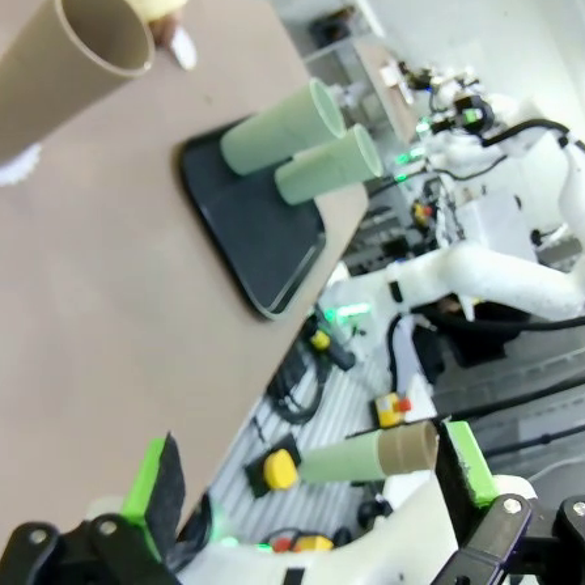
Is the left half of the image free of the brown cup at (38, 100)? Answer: no
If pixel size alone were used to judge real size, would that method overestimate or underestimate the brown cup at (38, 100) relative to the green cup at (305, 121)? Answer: overestimate
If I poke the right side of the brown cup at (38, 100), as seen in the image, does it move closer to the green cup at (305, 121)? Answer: no
